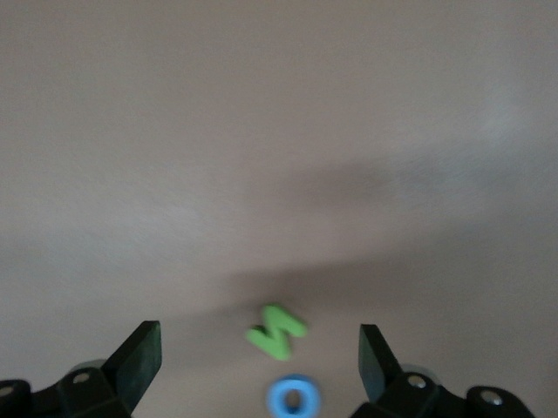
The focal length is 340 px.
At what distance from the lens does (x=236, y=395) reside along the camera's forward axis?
24.4 cm

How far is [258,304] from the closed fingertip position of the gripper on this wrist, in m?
0.079

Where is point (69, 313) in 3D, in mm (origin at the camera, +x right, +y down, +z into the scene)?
(-153, 72, 241)

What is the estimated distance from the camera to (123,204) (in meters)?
0.240

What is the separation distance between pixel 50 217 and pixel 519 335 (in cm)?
35.1

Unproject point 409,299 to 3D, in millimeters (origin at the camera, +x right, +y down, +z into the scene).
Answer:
(92, 63, 244)

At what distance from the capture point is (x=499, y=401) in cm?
9.3

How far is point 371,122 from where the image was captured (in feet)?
0.788

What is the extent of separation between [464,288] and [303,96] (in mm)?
181

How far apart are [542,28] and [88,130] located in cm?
33.1

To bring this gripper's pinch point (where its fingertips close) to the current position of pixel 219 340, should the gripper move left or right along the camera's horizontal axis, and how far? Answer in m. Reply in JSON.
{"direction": "left", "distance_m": 0.035}

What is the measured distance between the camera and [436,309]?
0.802 ft

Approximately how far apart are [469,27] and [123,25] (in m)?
0.246

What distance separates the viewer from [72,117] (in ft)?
0.779

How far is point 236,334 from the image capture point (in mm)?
243

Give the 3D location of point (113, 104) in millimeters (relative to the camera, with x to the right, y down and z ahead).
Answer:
(-119, -76, 238)

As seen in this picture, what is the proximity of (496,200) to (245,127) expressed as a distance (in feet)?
0.619

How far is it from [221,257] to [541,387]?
254mm

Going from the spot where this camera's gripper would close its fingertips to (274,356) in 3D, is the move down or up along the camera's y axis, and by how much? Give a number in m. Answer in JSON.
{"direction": "down", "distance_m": 0.041}

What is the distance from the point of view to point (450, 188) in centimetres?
24.2

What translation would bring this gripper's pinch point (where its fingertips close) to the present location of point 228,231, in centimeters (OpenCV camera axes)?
(-2.7, -4.9, 7.7)

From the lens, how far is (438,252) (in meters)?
0.243
